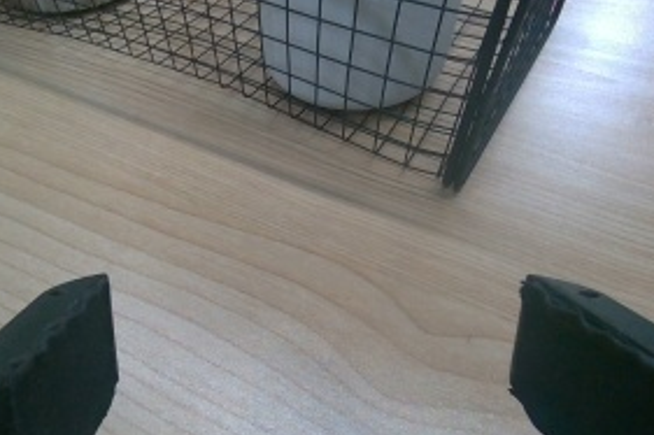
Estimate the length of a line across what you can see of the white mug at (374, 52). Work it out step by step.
Physical size ≈ 7.4 cm
Opposite edges: (264, 52), (448, 52)
Size in the image = 448 - 264 = 184 px
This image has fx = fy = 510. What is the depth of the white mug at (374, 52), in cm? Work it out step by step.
Distance from the camera = focal length × physical size / size in the image = 510 × 7.4 / 184 = 20.5 cm
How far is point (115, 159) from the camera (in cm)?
20.8
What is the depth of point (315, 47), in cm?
19.6
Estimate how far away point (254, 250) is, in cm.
17.7
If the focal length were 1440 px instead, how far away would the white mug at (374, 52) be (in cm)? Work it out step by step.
Distance from the camera = focal length × physical size / size in the image = 1440 × 7.4 / 184 = 57.9 cm
